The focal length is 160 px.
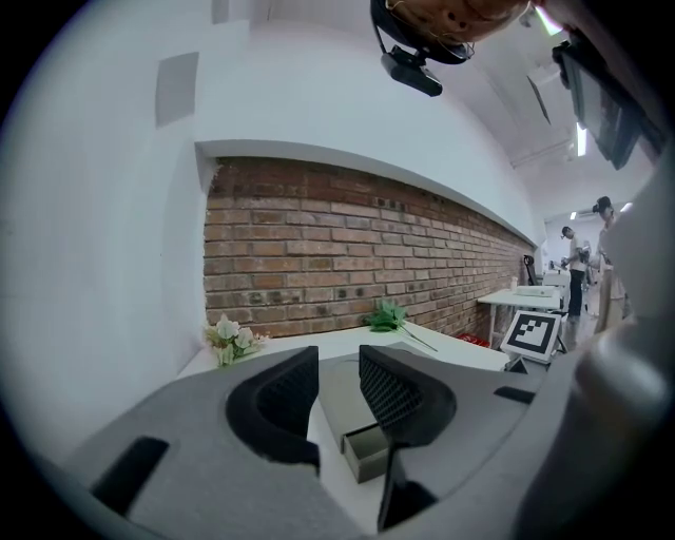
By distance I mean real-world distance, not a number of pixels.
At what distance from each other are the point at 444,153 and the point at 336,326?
1.105m

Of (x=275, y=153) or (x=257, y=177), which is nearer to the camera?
(x=275, y=153)

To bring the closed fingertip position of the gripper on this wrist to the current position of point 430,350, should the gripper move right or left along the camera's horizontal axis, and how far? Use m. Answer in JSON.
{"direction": "right", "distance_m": 0.260}

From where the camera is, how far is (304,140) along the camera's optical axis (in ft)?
1.432

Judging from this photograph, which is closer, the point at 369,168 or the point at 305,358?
the point at 305,358

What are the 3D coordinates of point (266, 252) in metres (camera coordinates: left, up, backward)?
(0.250, 0.058, -0.530)

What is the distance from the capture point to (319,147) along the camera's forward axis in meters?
0.461

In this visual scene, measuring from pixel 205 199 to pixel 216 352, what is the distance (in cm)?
50.9

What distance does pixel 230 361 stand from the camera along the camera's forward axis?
0.311 metres

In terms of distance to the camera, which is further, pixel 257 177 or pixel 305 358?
pixel 257 177

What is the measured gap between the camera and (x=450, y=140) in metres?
0.757

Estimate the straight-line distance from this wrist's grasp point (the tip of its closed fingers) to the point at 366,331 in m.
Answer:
0.518

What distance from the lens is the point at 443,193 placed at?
769 mm

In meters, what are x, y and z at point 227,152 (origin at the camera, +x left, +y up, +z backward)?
(0.382, 0.406, -0.412)

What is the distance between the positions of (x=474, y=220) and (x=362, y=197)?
3.481 ft

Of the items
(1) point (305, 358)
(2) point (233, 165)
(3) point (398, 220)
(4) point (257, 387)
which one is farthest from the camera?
(3) point (398, 220)

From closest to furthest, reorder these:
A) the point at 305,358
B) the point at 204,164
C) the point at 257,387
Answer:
the point at 257,387 < the point at 305,358 < the point at 204,164

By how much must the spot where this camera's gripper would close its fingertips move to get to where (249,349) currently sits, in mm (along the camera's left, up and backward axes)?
(252, -172, -272)

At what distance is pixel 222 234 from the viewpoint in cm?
47.8

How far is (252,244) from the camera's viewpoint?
51.4 cm

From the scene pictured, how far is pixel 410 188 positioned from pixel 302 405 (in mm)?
979

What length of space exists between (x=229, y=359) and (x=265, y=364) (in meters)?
0.361

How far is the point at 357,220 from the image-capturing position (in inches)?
25.89

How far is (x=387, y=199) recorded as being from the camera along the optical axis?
719mm

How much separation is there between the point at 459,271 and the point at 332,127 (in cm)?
107.7

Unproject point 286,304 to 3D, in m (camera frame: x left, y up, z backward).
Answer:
(0.182, -0.126, -0.545)

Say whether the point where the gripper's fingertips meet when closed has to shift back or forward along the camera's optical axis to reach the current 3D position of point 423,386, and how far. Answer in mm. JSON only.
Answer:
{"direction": "back", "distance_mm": 60}
